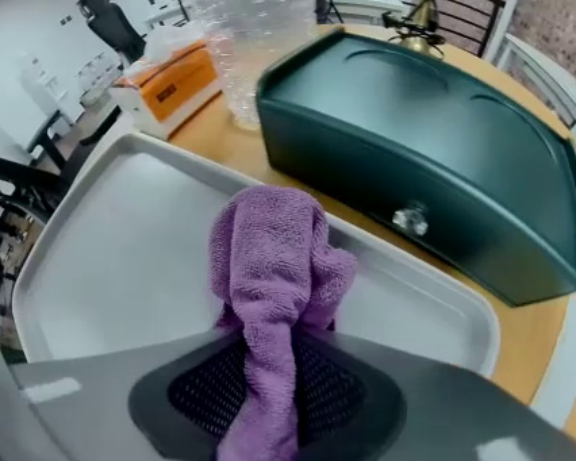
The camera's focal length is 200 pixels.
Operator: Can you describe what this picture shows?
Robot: A gripper is holding a fuzzy purple cloth above a light grey tray, with a dark green container and an orange and white box behind it on a wooden table.
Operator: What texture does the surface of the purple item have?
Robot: Fuzzy, like terry towelling
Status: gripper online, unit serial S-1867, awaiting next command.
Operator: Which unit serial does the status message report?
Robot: S-1867
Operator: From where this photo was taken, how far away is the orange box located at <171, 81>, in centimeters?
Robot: ~17.7 centimetres.
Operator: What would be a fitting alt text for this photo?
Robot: A gripper holds a purple cloth over a pale tray on a table.
